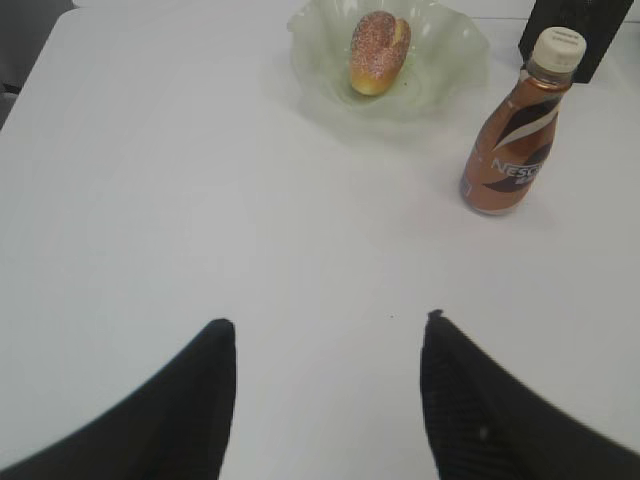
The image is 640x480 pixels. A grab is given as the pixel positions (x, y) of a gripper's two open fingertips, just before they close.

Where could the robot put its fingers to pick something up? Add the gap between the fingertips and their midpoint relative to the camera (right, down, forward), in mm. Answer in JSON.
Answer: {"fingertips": [[502, 61], [589, 96]], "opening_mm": 63, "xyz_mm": [159, -103, 351]}

